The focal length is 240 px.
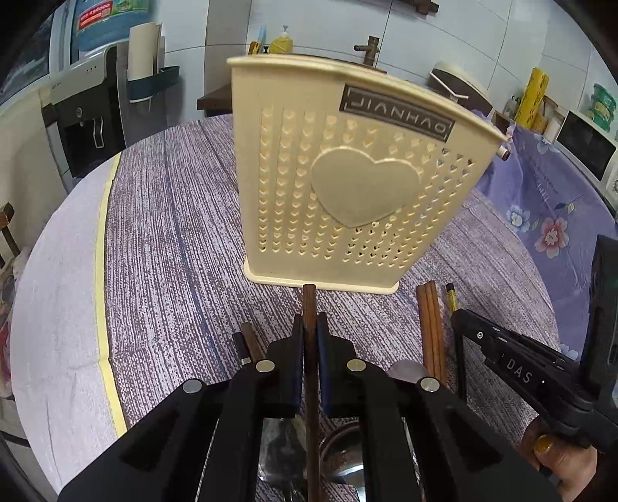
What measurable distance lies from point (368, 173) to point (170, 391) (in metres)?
0.173

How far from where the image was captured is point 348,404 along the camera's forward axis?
65mm

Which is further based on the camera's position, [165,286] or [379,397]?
[165,286]

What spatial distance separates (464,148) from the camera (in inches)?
3.46

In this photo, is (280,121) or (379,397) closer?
(379,397)

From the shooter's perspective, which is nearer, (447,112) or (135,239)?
(447,112)

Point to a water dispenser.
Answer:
[85, 116]

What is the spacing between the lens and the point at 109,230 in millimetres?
183

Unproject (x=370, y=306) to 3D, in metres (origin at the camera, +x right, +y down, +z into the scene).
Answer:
(0.049, 0.038, 0.184)

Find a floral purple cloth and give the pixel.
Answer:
[548,216]

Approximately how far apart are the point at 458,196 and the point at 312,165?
0.084 m

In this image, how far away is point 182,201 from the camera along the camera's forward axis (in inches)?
9.00

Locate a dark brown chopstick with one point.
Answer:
(309,309)

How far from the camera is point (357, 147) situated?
95 mm

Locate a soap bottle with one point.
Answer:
(282, 40)

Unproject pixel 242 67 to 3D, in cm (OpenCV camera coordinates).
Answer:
(-2.6, -7.3, 6.5)

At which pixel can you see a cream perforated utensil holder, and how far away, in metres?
(347, 181), 0.109 metres

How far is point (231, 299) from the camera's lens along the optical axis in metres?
0.169

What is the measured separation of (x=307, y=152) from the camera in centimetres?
9.8

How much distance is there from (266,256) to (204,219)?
0.099 meters

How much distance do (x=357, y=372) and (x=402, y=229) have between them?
0.314 feet

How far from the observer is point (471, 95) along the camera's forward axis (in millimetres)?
575
